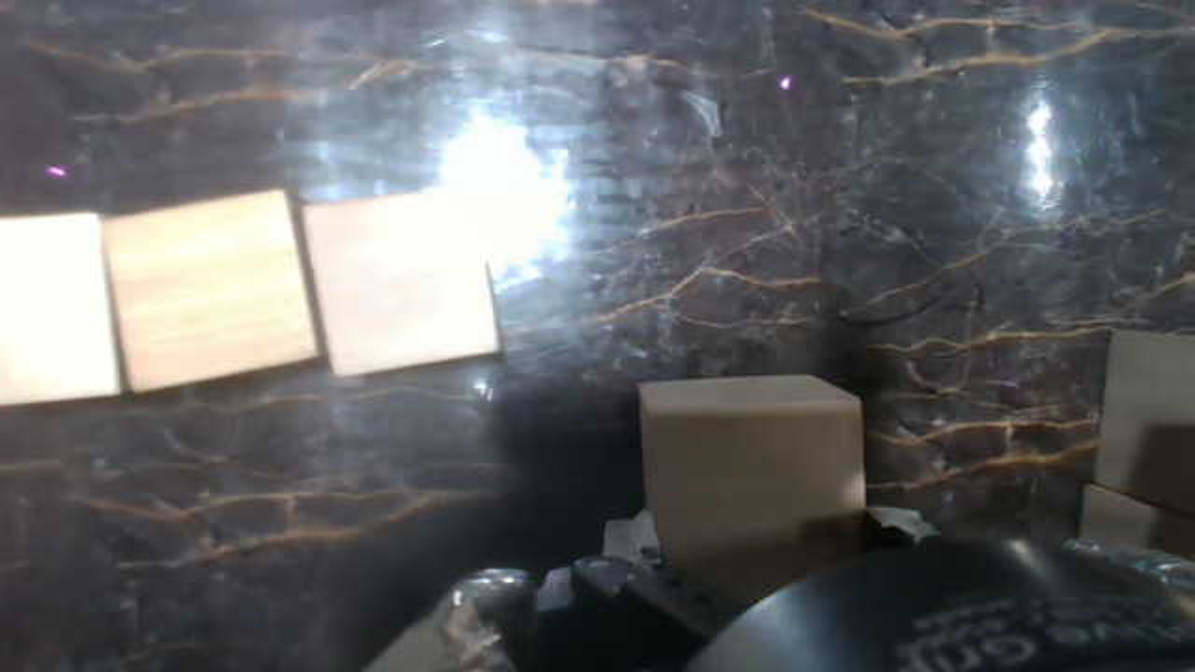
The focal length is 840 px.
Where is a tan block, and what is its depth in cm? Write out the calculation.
Position in the image: (404, 295)
Edge pixels: (315, 293), (483, 265)
Size in pixels = √((483 − 315)² + (293 − 265)²) = 170 px
Physical size ≈ 4.7 cm
Distance = focal length × physical size / size in pixels = 840 × 4.7 / 170 = 23.2 cm
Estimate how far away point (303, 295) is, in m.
0.236
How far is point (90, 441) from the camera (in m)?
0.277
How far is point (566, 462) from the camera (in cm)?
29.7
